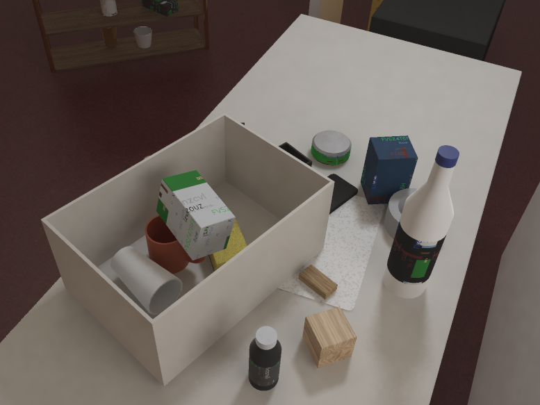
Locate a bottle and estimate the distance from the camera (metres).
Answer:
(422, 229), 0.873 metres

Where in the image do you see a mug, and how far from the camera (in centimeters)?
(166, 252), 96.3 centimeters

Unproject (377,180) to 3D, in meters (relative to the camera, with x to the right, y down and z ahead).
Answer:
(0.205, -0.043, 1.102)

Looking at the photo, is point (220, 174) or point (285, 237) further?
point (220, 174)

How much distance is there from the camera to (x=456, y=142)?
4.286ft

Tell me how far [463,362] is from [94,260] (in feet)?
3.852

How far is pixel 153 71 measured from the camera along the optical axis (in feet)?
8.820

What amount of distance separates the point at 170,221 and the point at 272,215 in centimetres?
23.6

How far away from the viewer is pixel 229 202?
1134mm

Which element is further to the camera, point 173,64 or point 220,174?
point 173,64

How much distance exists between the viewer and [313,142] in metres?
1.232

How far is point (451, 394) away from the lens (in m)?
1.618

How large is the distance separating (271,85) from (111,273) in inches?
25.99

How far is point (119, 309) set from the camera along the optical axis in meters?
0.815

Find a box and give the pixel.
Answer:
(194,214)

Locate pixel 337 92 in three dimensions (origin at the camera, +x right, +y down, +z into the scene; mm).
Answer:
(167, -272, 1424)

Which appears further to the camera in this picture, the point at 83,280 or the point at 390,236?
the point at 390,236

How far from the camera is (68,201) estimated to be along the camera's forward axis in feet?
6.825

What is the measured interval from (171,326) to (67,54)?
7.565 ft

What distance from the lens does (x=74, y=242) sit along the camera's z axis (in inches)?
36.76
